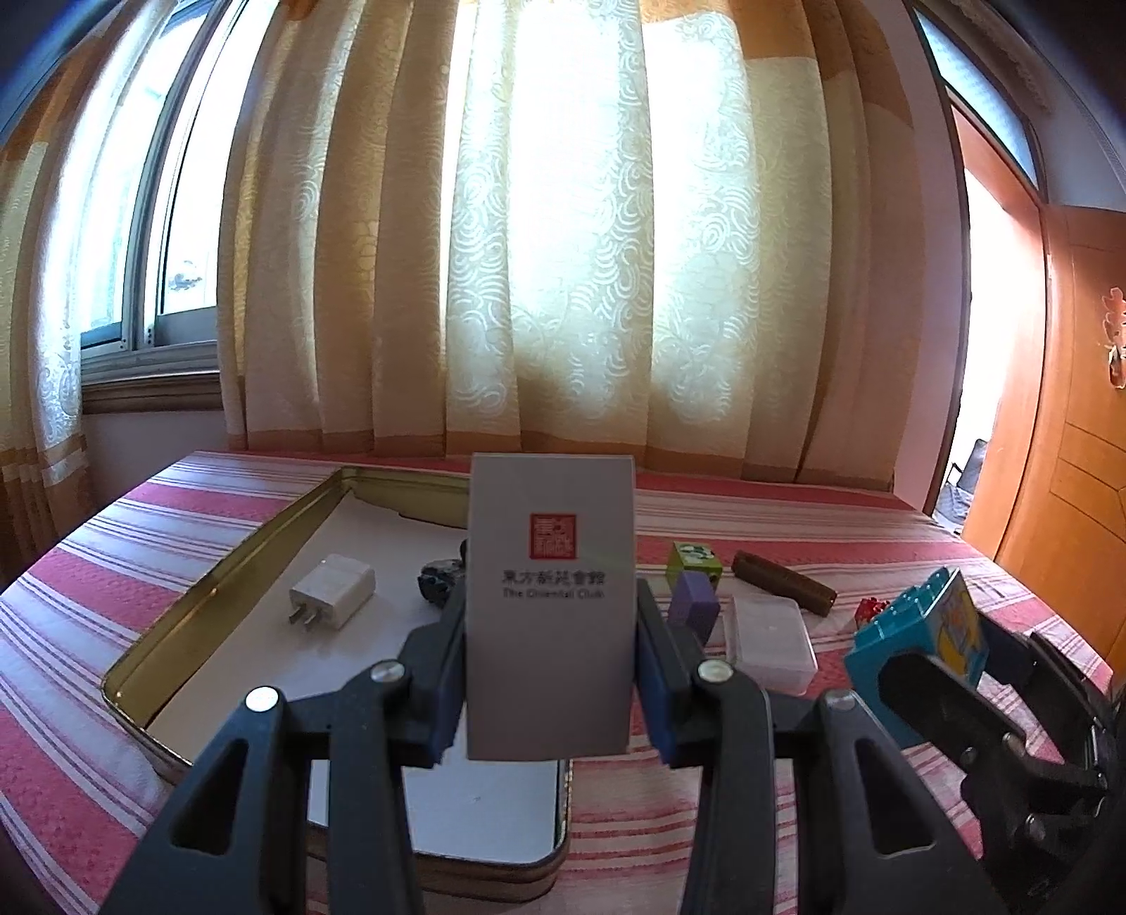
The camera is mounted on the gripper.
How far is it from the gold tray near x=212, y=599 over to the grey card box near x=551, y=606? No need to be exact.

205 millimetres.

The grey card box less wide than 98 millimetres? Write 1 for yes and 0 for no.

1

In this picture, how far from the camera is the grey card box? No need to be exact.

95 millimetres.

